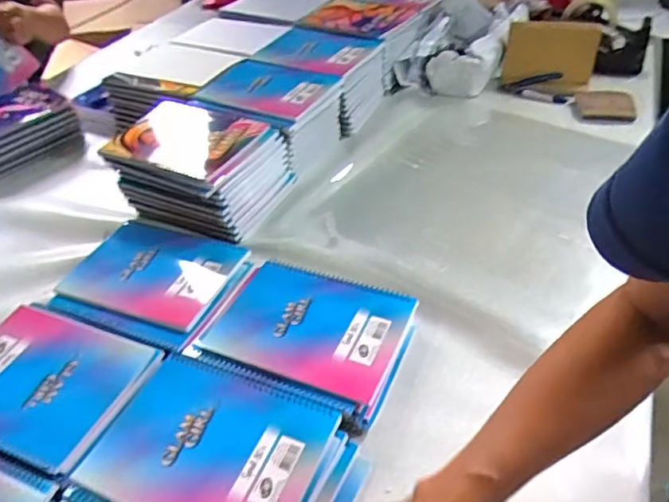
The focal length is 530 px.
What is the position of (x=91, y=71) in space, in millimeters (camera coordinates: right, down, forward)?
(-613, -452, 1344)

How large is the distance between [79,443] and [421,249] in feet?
1.516

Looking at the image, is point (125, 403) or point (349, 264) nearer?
point (125, 403)

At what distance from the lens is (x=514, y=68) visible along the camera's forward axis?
106.3cm

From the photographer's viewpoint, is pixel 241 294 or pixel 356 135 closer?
pixel 241 294

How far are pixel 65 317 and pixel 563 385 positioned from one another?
54.2 centimetres

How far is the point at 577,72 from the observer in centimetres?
105.6

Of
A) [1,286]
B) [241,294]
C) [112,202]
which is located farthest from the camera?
[112,202]

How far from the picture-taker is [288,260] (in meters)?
0.693

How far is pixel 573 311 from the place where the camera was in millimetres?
623

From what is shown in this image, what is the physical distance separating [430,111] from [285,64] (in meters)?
0.290

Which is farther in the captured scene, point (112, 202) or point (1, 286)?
point (112, 202)

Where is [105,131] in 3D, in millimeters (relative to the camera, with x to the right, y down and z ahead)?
(-446, -234, 1040)

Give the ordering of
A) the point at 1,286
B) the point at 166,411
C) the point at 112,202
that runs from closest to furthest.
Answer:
the point at 166,411 < the point at 1,286 < the point at 112,202

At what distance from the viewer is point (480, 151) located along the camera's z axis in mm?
938

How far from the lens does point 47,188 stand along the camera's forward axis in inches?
35.84

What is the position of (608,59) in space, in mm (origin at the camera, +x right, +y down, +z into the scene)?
(548, -383, 1067)

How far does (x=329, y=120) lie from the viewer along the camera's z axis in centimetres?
89.5

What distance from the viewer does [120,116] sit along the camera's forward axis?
101.8cm

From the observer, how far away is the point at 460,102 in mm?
1052

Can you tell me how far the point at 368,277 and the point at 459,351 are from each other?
0.146 m

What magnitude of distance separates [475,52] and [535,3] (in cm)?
31.2

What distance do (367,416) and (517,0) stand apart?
3.476ft
